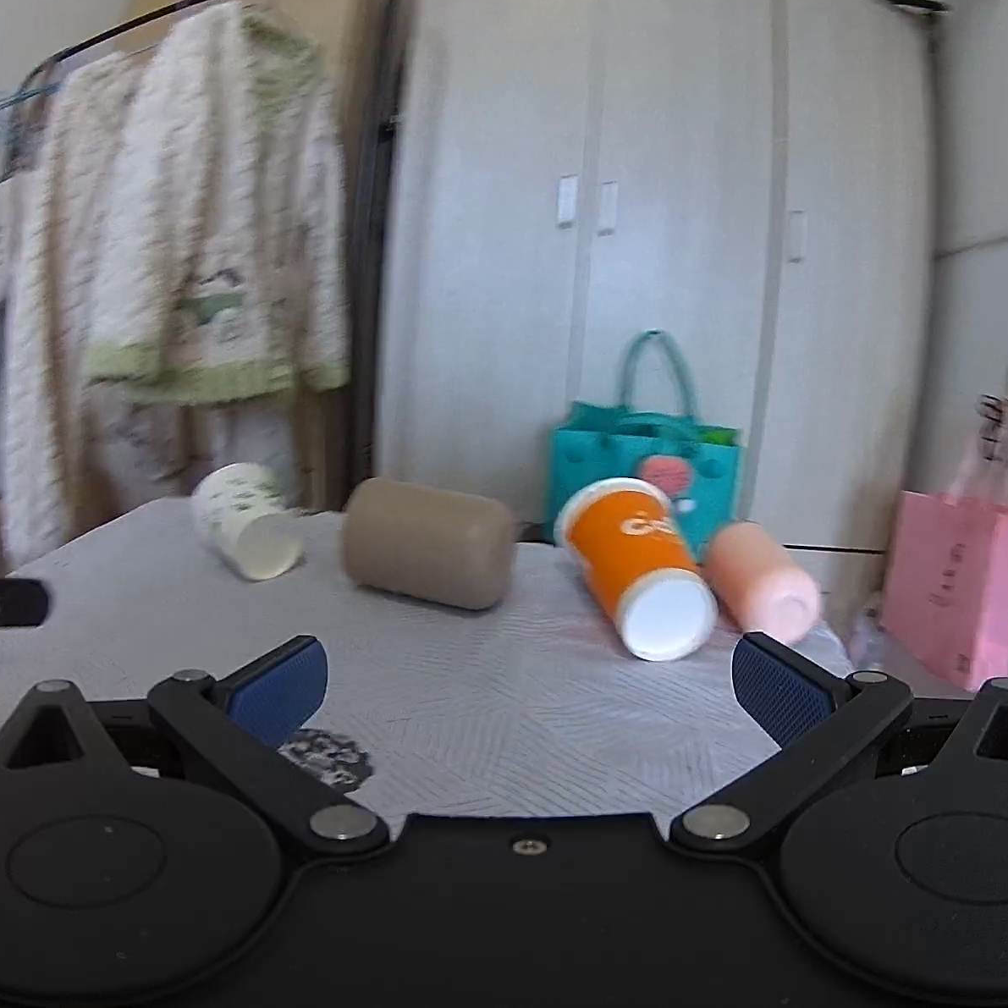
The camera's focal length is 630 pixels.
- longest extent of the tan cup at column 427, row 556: 11.6 centimetres.
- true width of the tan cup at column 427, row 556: 7.5 centimetres.
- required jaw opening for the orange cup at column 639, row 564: 7.1 centimetres.
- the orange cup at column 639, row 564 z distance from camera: 38.0 centimetres.
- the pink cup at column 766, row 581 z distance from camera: 38.8 centimetres.
